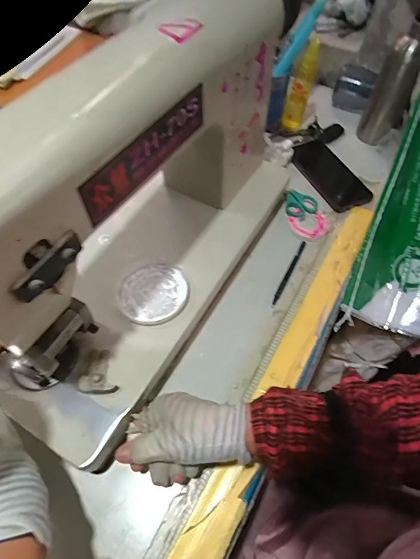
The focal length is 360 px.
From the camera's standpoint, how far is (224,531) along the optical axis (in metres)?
0.364

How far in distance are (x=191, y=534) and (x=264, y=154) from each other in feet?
1.784

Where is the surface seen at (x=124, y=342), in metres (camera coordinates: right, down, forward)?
(-0.100, 0.073, 0.417)

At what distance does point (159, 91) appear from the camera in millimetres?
301

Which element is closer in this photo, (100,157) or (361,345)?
(100,157)

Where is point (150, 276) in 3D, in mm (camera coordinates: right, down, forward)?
(-78, -3, 465)

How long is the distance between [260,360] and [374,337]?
301 millimetres

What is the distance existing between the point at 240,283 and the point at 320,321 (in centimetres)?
12.4

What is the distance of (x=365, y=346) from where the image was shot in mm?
677

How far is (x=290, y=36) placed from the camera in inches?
23.97

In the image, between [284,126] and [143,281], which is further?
[284,126]

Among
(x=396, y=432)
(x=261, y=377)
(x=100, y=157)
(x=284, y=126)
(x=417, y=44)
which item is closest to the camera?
(x=100, y=157)

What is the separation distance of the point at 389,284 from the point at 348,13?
23.23 inches

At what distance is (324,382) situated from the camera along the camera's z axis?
75.8 centimetres

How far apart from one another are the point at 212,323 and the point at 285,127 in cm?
46.6

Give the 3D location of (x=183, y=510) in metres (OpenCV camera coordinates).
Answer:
(-0.028, 0.242, 0.375)

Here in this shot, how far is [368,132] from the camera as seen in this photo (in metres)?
0.687

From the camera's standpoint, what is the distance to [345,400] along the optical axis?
0.328 metres

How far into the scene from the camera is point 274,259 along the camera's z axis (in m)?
0.538

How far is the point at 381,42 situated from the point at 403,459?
2.496 feet

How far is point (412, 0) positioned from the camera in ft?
2.045

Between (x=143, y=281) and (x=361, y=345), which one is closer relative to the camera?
(x=143, y=281)

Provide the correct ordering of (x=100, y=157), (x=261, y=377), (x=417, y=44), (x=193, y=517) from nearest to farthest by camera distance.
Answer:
(x=100, y=157)
(x=193, y=517)
(x=261, y=377)
(x=417, y=44)
